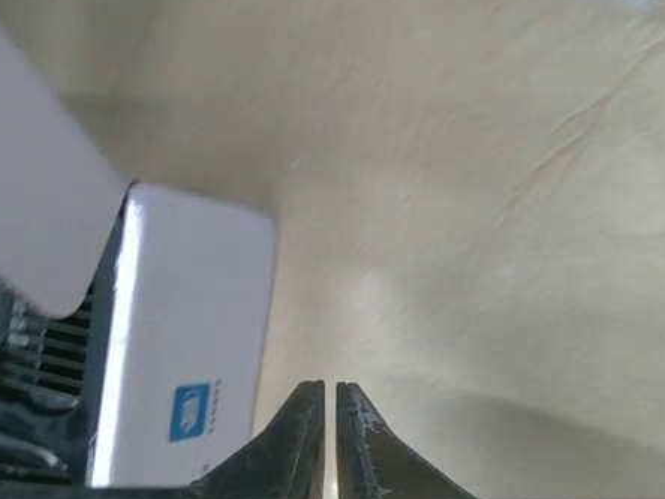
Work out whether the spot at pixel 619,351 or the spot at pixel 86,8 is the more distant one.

the spot at pixel 86,8

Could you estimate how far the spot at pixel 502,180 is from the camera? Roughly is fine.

about 18 centimeters

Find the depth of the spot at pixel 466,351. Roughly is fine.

about 18 centimeters

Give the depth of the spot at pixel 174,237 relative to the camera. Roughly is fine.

about 17 centimeters

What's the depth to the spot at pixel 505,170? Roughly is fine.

about 18 centimeters

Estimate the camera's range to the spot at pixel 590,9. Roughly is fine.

about 17 centimeters

